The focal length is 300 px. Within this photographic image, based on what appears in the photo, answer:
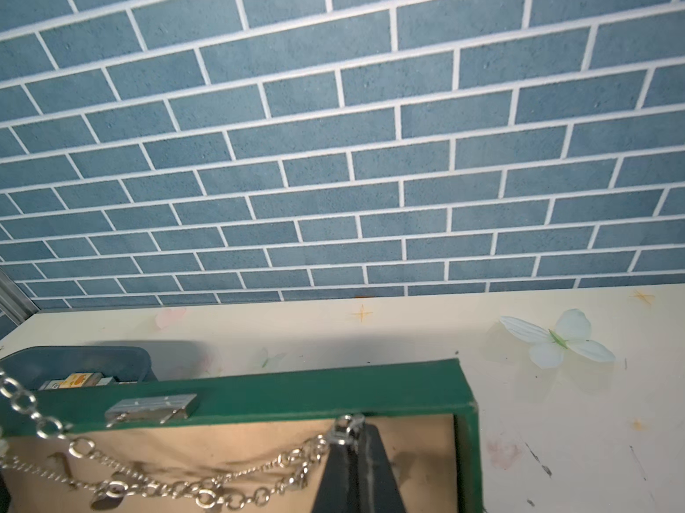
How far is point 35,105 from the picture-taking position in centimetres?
40.4

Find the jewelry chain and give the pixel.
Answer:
(178, 490)

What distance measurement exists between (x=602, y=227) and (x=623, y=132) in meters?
0.11

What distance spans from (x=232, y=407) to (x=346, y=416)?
4.7 cm

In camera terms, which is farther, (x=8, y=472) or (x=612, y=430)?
(x=612, y=430)

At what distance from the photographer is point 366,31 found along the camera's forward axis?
12.29 inches

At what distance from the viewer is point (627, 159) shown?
1.082ft

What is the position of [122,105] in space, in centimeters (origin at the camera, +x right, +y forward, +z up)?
(-28.0, 39.0, 17.9)

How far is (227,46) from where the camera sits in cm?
34.0

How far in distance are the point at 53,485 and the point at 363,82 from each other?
38.4cm

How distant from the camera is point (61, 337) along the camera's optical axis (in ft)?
1.73

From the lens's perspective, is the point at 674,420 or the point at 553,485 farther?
the point at 674,420

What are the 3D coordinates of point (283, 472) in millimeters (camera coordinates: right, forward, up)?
(-26, 129, -90)

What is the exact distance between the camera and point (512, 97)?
0.32 metres

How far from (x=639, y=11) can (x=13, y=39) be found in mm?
658

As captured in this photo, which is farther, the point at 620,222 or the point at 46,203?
the point at 46,203

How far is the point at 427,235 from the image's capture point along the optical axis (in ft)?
1.38

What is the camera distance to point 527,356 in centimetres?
34.9
